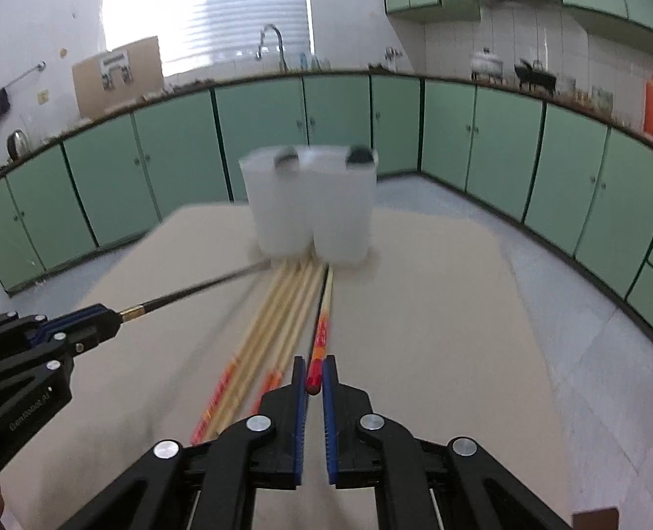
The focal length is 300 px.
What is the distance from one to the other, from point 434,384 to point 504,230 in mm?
1544

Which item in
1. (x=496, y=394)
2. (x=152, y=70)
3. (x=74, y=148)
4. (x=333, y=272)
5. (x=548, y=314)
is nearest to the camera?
(x=496, y=394)

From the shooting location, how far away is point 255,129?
4.782 feet

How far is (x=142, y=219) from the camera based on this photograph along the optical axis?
1437mm

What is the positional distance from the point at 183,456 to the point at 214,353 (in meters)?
0.21

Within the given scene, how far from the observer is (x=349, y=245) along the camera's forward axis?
336 millimetres

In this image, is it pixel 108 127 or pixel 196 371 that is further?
pixel 108 127

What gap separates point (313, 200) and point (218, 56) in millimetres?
1966

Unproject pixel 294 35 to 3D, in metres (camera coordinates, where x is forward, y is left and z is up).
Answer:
(1.683, 0.203, 1.666)

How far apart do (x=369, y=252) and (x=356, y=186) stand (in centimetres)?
10.8

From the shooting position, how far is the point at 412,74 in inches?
65.47

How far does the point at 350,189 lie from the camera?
0.956 ft

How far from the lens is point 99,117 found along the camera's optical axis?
1061mm

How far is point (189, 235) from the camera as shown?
43.8cm

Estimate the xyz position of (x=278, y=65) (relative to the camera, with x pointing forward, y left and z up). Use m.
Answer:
(1.766, 0.319, 1.426)

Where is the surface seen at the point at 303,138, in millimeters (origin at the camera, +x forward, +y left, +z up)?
(1586, 124, 716)

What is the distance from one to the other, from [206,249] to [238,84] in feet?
4.28

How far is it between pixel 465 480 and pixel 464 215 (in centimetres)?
172.0

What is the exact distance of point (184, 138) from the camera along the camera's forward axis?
132.5 cm

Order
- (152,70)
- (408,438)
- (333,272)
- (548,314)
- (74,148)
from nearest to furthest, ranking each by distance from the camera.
(408,438)
(333,272)
(548,314)
(74,148)
(152,70)

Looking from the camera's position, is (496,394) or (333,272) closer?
(496,394)

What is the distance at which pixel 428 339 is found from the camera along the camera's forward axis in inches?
10.00

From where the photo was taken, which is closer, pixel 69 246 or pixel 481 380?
pixel 481 380
